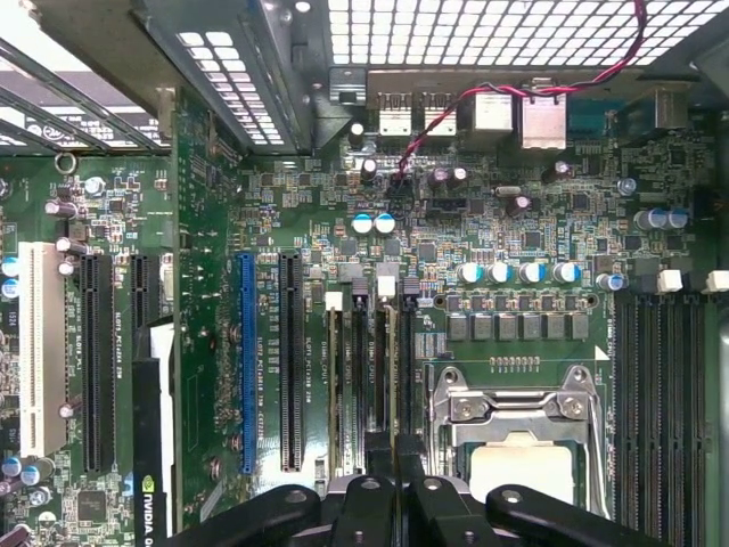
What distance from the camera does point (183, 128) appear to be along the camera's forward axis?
0.126m

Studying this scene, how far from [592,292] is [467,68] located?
108mm

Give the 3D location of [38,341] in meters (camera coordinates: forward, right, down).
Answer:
(0.175, -0.128, 0.024)

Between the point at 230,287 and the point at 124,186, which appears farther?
the point at 124,186

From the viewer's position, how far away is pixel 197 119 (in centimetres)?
13.4

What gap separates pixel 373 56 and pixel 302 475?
16.5 centimetres

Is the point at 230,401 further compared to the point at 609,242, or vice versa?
the point at 609,242

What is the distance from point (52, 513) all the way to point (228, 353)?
0.115 meters

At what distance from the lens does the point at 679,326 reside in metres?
0.192

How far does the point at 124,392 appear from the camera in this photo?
19.1 centimetres

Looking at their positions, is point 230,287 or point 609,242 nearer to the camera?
point 230,287

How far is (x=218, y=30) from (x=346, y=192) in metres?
0.101

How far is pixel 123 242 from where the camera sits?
0.192 metres

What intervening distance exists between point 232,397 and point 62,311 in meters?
0.086

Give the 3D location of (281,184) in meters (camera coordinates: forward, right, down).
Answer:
(0.193, -0.034, -0.041)

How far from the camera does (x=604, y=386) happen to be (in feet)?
0.641

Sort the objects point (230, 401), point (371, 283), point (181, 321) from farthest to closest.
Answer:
point (371, 283) → point (230, 401) → point (181, 321)

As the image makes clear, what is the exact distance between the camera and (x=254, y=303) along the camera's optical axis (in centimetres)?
19.1

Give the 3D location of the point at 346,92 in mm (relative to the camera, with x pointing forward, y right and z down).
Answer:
(168, -6, -70)

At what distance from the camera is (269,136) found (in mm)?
168

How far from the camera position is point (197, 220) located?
134 millimetres

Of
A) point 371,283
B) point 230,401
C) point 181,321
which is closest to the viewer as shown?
point 181,321

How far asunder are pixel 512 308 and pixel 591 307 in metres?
0.035
